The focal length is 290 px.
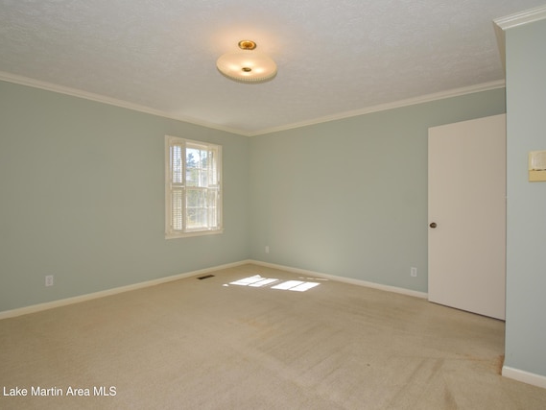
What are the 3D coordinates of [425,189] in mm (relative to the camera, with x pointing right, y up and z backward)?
(1961, 199, -3704)

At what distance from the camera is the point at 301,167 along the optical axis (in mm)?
4971

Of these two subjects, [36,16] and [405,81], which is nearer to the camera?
[36,16]

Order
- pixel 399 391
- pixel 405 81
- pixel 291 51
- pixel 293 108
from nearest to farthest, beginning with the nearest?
pixel 399 391
pixel 291 51
pixel 405 81
pixel 293 108

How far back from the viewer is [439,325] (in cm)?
291

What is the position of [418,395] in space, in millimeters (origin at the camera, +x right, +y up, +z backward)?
(948, -1236, -1874)

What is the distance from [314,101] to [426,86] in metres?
1.34

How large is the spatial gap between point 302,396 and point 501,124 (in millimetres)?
3232

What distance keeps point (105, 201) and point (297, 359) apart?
3148 mm

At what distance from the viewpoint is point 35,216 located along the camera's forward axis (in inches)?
129

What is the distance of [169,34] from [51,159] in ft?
7.35

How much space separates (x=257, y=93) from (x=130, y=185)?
2190 mm

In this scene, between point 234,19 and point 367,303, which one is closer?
point 234,19

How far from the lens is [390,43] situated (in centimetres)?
245

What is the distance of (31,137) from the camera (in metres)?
3.23

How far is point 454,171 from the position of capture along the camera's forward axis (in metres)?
3.34

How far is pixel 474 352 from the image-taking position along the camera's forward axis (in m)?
2.39

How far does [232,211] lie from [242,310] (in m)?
2.49

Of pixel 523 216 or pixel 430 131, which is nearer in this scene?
pixel 523 216

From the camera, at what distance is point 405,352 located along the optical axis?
238 centimetres

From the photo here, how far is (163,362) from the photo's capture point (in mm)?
2246

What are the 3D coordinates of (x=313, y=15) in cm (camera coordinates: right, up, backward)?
(29, 137, -208)

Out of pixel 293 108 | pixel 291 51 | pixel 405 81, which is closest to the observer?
pixel 291 51
